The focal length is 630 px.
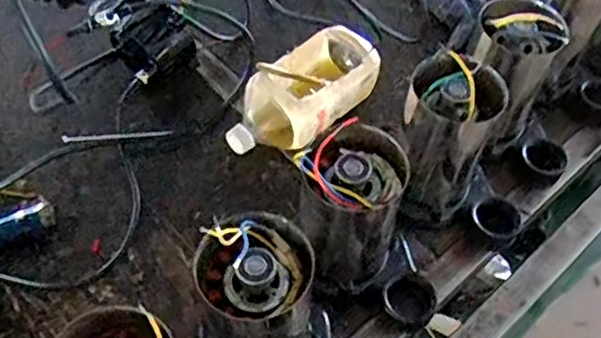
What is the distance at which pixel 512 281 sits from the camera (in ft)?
2.18

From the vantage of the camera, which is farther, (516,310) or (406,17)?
(406,17)

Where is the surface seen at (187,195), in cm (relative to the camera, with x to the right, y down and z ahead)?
(-12.7, 3.0, 70.5)

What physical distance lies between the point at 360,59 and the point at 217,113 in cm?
18.5

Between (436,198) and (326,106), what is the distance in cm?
16.0

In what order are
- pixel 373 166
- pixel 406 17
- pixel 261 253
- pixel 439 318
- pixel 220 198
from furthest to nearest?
pixel 439 318
pixel 406 17
pixel 220 198
pixel 373 166
pixel 261 253

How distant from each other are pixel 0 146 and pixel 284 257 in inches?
16.58

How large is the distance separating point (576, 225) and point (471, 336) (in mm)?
200

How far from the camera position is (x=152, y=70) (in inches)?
29.39

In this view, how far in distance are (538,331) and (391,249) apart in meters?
0.97

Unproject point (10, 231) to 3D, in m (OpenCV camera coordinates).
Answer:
(-0.302, 0.065, 0.655)

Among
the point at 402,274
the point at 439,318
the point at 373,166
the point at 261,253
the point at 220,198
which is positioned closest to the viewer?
the point at 261,253

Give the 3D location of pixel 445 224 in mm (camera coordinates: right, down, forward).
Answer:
(158, 61, 688)

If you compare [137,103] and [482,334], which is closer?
[482,334]

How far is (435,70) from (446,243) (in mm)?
202

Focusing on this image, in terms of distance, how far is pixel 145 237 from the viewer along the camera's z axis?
0.68m

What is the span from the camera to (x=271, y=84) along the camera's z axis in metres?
0.70

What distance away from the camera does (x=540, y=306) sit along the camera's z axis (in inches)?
58.05

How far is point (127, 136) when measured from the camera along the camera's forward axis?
74.0cm

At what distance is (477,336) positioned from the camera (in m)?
0.64

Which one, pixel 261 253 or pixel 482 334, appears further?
pixel 482 334

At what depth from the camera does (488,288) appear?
4.799 feet

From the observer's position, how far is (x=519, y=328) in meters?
1.44
